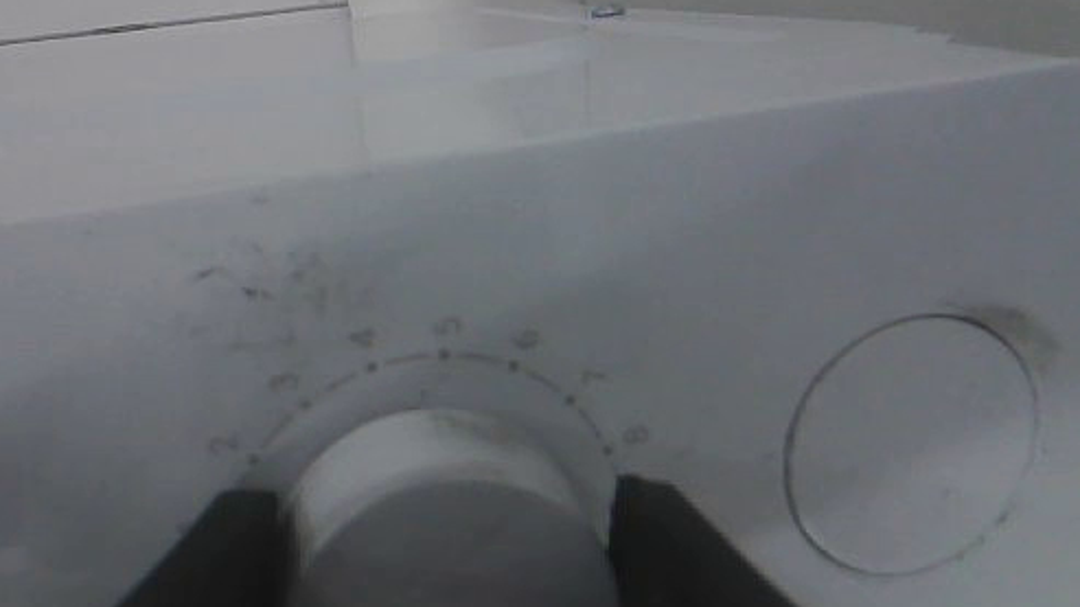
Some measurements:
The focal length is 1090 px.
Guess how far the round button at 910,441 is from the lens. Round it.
The camera is 5 in from the round button at 910,441.

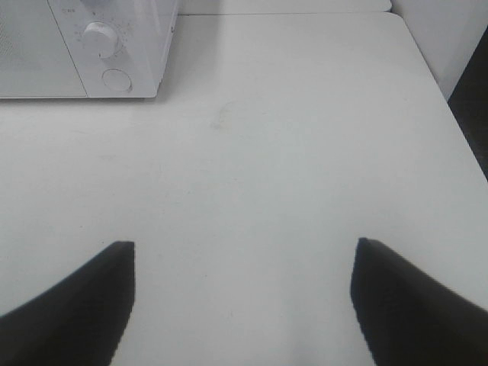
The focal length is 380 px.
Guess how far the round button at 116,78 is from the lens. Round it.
The camera is 19 in from the round button at 116,78.

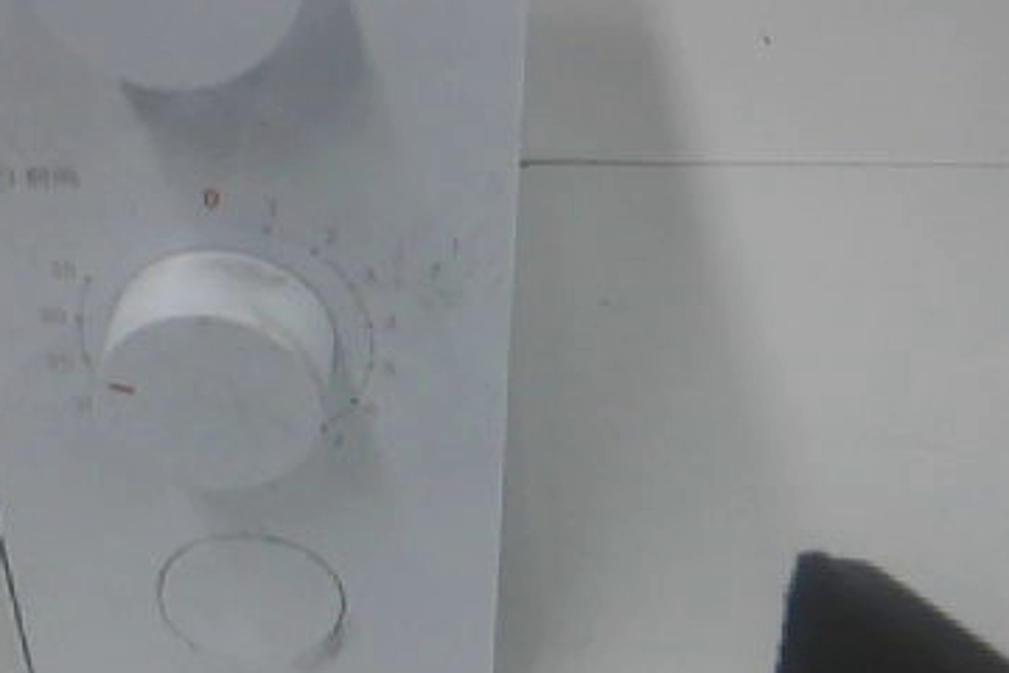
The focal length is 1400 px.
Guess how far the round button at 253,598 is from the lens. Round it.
The camera is 10 in from the round button at 253,598.

